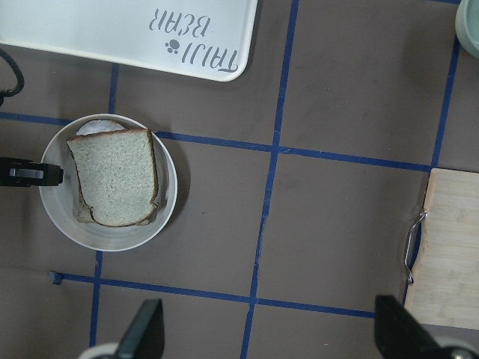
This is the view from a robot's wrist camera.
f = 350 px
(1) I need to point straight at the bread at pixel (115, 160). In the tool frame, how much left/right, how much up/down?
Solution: You'd move 18.5cm to the left and 4.8cm up.
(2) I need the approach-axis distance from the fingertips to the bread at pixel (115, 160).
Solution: 32.5cm in the pointing direction.
